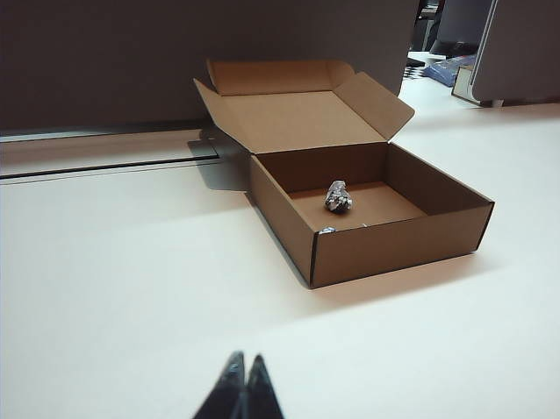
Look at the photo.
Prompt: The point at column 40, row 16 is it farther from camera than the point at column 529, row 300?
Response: Yes

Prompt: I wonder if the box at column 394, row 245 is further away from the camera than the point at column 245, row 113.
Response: No

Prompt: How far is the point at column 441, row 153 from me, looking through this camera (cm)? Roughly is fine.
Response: The point at column 441, row 153 appears at a camera distance of 68 centimetres.

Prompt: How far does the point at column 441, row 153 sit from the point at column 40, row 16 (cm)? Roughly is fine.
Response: In the real scene, the point at column 40, row 16 and the point at column 441, row 153 are separated by 65 centimetres, point to point.

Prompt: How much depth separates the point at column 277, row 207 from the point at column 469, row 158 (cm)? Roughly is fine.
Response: Compared with the point at column 277, row 207, the point at column 469, row 158 is farther from the lens by 24 centimetres.

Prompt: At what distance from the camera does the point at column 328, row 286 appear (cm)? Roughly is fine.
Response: From the look of it, the point at column 328, row 286 is 38 centimetres from the camera.

